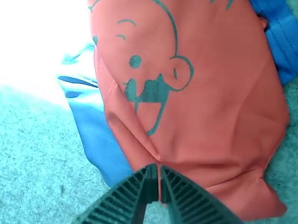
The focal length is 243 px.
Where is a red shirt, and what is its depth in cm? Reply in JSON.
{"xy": [216, 97], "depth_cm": 19.3}
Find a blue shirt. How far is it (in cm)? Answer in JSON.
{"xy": [100, 146], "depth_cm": 21.2}
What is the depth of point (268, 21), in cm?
19.8
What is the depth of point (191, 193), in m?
0.10
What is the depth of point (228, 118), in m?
0.19
